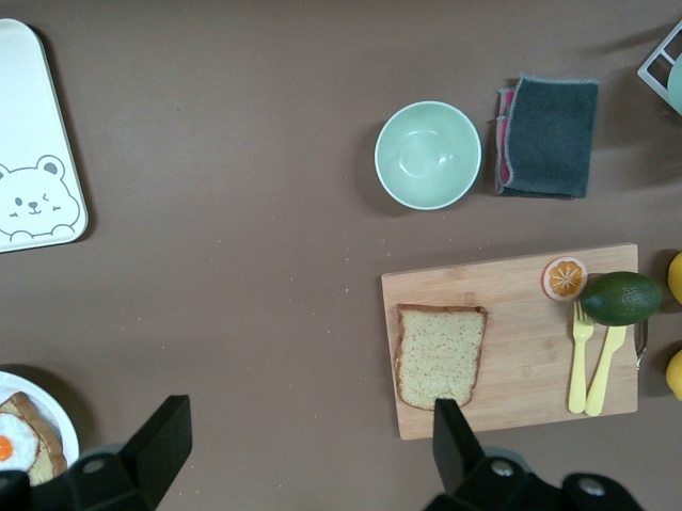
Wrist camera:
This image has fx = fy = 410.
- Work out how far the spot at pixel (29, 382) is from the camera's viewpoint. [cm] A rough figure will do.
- It's roughly 55 cm from the lens.
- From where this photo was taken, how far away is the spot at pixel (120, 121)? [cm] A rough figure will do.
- 52 cm from the camera.
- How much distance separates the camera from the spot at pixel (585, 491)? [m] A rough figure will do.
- About 0.09 m.
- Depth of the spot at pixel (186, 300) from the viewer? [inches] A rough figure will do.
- That's 22 in.
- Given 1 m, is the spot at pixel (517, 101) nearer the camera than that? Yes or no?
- Yes
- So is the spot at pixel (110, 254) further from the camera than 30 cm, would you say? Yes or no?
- Yes
